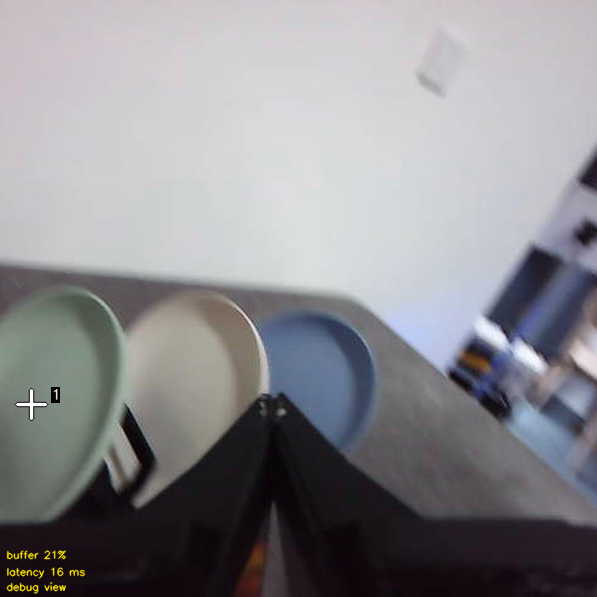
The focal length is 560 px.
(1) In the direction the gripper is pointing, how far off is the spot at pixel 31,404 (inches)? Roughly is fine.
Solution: 12 inches
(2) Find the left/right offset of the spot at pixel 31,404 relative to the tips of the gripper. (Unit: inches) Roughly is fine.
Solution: left 8 inches
